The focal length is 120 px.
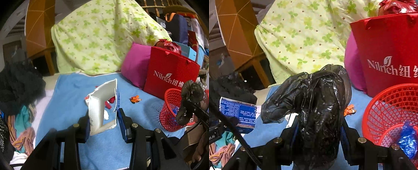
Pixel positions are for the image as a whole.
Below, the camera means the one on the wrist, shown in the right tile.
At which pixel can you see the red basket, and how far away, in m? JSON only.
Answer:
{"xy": [390, 98], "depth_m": 0.263}

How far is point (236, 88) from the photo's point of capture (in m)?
0.922

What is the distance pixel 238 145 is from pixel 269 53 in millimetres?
1002

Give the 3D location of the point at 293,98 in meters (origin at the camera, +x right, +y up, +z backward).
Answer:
(-0.017, -0.011, -0.097)

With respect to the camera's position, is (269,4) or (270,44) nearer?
(270,44)

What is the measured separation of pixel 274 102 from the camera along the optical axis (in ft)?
0.315

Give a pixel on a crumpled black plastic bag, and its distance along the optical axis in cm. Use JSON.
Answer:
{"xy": [316, 106], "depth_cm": 9.3}

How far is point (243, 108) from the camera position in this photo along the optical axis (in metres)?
0.222

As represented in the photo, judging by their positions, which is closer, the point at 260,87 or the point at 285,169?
the point at 285,169

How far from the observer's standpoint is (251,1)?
2.378 m

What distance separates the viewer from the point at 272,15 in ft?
3.553

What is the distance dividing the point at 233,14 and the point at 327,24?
110.1 centimetres

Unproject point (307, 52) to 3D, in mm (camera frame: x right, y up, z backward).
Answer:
(-65, 327, -1115)

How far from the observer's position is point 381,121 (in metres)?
0.267

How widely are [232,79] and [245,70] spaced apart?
0.653ft

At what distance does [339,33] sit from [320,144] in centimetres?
101.3

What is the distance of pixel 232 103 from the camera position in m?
0.202

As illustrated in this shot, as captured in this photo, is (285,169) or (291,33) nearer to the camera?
(285,169)

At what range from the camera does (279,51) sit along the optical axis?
1.146 metres
